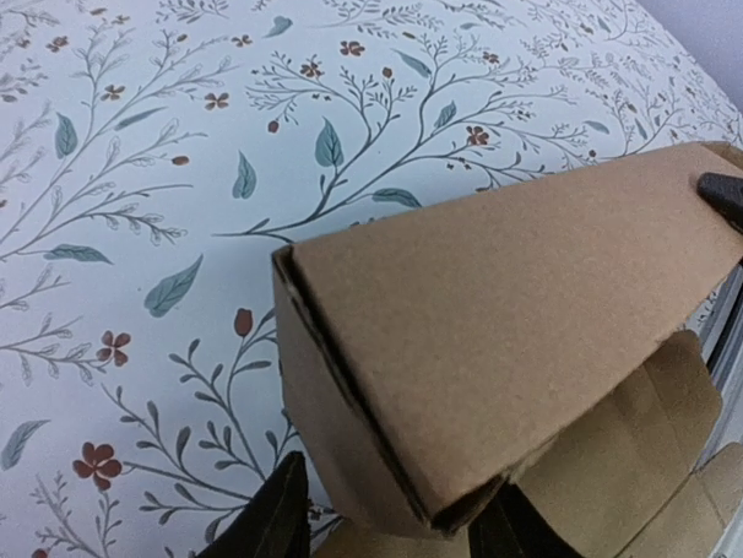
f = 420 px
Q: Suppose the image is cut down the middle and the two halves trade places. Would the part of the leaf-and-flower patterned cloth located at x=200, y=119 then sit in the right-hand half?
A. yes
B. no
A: A
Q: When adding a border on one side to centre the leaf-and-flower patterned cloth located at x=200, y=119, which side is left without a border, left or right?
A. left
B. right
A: B
